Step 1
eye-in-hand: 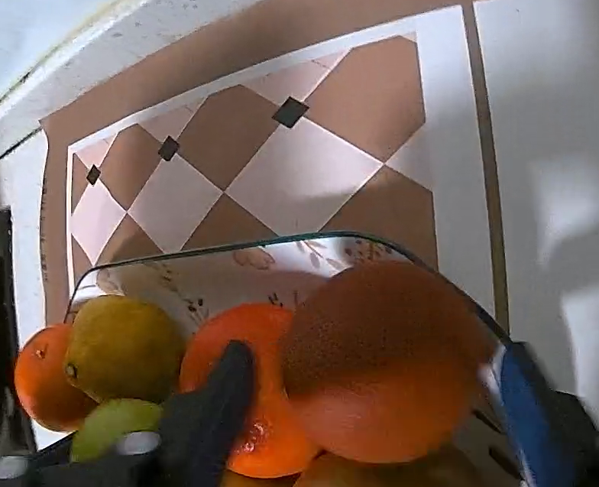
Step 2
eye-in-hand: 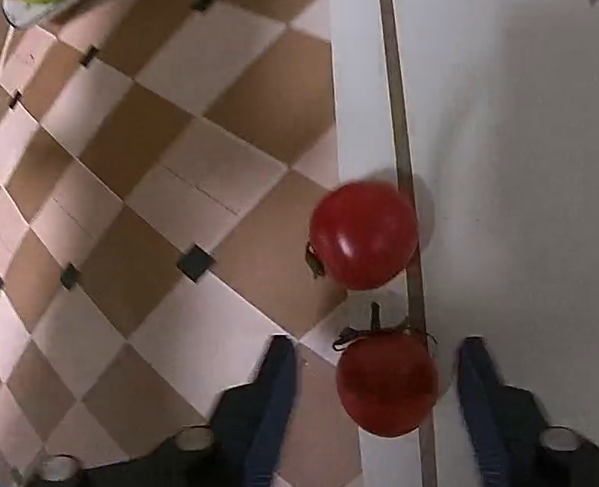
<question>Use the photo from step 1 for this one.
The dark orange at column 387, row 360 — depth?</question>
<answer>roughly 10.3 cm</answer>
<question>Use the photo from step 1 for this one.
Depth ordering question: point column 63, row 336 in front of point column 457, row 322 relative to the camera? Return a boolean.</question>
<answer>false</answer>
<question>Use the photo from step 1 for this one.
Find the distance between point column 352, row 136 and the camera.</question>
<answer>roughly 18.6 cm</answer>
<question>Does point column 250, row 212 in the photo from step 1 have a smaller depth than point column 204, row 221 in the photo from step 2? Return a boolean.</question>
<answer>false</answer>
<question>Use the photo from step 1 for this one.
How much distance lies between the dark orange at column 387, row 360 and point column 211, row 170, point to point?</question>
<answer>roughly 15.6 cm</answer>
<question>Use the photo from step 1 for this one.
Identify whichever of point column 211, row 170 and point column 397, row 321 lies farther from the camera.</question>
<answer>point column 211, row 170</answer>
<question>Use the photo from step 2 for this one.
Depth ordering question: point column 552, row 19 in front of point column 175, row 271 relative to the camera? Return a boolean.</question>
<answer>true</answer>
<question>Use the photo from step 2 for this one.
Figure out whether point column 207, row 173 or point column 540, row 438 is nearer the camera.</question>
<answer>point column 540, row 438</answer>
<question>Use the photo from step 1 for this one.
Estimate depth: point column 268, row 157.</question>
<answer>roughly 21.0 cm</answer>
